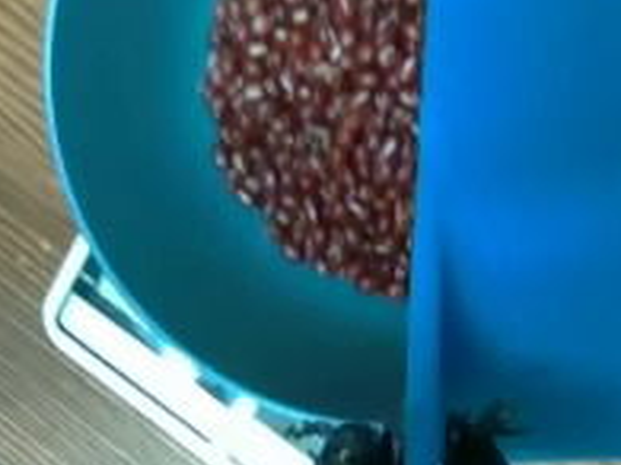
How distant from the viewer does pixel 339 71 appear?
27.4 cm

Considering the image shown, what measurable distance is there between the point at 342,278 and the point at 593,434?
0.186 m

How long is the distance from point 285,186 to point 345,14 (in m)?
0.051

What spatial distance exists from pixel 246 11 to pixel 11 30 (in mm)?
122

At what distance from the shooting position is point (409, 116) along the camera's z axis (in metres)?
0.271

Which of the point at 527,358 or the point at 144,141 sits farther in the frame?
the point at 144,141

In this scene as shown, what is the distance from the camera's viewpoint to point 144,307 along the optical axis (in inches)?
9.84

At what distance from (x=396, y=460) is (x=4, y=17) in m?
0.323

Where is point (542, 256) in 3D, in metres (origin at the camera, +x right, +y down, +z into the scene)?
(0.022, 0.002, 0.096)

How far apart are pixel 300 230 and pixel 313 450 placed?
7.8 cm

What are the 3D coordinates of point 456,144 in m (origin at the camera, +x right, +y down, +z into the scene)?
(0.013, -0.008, 0.093)

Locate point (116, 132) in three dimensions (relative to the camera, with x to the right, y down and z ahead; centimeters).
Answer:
(-4.9, -2.6, 27.0)

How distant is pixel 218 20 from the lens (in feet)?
0.961

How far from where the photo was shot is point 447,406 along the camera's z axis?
0.329 feet

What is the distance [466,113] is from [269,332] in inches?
7.14

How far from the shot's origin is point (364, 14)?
0.889ft

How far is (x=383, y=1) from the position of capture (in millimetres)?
269

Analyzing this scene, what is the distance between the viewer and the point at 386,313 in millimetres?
284

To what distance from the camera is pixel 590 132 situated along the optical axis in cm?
9.4
